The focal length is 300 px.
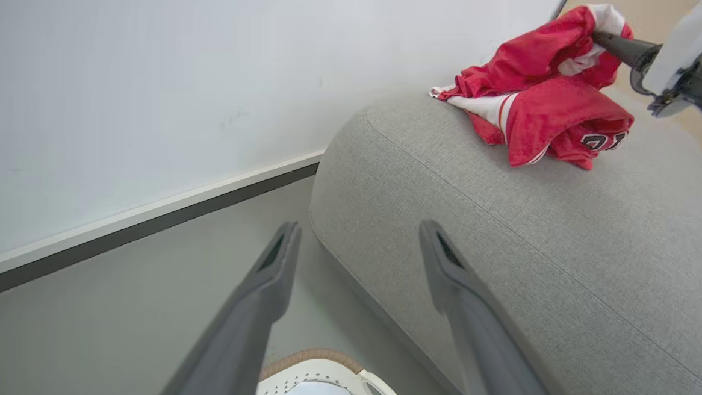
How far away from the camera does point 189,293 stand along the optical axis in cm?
49.6

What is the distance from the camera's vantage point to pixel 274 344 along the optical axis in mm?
471

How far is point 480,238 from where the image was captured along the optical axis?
1.019ft

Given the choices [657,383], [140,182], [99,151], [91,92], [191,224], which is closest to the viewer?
[657,383]

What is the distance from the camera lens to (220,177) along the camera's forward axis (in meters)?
0.599

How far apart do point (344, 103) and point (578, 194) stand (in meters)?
0.532

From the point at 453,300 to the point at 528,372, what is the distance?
0.024 meters

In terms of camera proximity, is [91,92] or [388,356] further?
[388,356]

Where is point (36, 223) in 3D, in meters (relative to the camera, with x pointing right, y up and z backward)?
(-0.456, -0.037, -0.408)

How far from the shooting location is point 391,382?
467 mm

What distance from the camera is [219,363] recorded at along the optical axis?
0.060 metres

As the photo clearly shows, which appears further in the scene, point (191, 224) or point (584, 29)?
point (191, 224)

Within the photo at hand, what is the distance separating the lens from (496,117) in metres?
0.348

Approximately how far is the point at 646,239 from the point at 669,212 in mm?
83

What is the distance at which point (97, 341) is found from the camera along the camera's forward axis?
411 millimetres

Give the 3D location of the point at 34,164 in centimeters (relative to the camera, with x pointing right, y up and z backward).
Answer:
(-41.2, 4.4, -36.7)

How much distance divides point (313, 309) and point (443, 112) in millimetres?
395

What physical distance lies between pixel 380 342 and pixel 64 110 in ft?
1.873

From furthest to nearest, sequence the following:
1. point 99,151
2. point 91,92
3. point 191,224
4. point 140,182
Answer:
point 191,224, point 140,182, point 99,151, point 91,92

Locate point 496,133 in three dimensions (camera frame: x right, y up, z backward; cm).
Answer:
(17.4, 7.6, -35.1)

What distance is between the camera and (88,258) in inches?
19.40

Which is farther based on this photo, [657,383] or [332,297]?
[332,297]

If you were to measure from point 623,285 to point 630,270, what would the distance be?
1.9 cm
